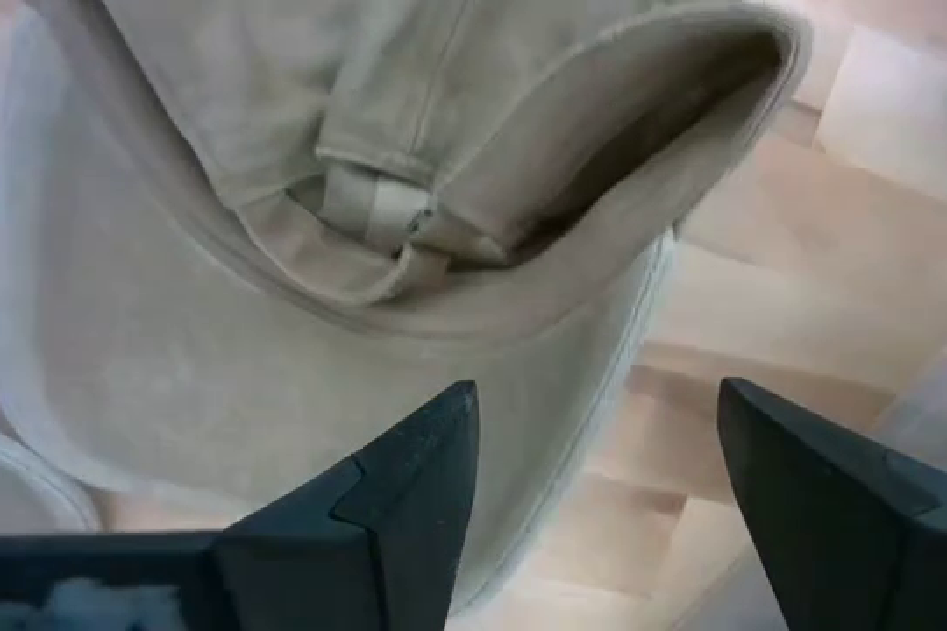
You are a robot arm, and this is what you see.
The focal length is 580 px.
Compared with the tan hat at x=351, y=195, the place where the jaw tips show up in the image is lower.
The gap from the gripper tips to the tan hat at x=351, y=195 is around 11 centimeters.
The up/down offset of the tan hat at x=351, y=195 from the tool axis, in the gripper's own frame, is 3 centimeters up.
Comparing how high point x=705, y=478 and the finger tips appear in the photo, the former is lower.
